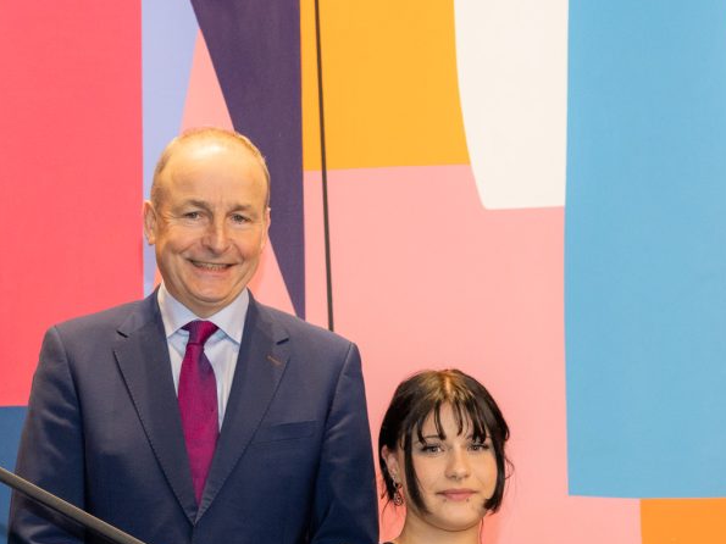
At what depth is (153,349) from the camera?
350 cm

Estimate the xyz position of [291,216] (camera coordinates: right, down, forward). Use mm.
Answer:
(-182, -139, 4706)

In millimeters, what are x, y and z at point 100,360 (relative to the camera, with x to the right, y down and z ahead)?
(-493, 165, 3469)

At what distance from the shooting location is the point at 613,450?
4.63m

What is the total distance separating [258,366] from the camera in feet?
11.5

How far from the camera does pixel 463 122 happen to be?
4.74 metres

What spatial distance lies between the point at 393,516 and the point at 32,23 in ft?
5.10

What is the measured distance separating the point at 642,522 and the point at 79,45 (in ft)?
6.05

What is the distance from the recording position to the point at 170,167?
3532 millimetres

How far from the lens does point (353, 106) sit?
4739mm

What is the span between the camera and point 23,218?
4.68 meters

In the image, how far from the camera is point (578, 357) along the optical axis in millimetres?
4665

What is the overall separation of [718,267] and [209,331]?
64.6 inches

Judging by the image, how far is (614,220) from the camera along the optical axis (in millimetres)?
4704

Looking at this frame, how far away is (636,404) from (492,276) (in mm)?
473

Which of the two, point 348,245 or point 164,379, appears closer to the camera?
point 164,379

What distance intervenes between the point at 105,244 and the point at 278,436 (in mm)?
1380

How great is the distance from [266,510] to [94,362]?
43cm

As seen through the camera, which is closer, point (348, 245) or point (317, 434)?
point (317, 434)

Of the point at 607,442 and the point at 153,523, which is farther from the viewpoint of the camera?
the point at 607,442

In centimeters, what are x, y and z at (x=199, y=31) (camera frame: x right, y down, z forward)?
(-42, -61, 476)
